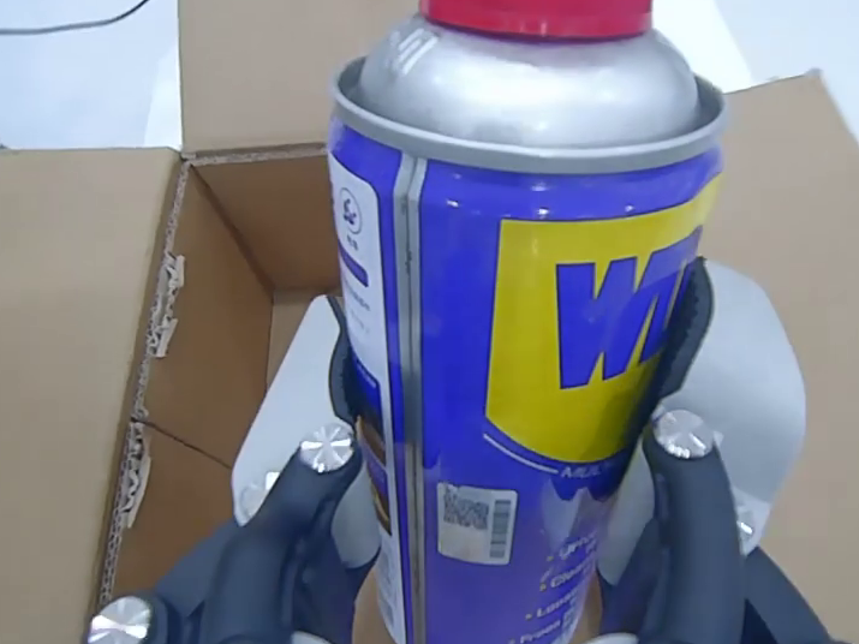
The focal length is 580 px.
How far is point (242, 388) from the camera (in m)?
0.368
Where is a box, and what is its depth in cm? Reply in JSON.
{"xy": [97, 314], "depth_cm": 26.3}
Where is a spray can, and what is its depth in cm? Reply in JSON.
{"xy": [525, 155], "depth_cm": 6.7}
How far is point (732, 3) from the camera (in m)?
1.604
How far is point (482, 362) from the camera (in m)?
0.083
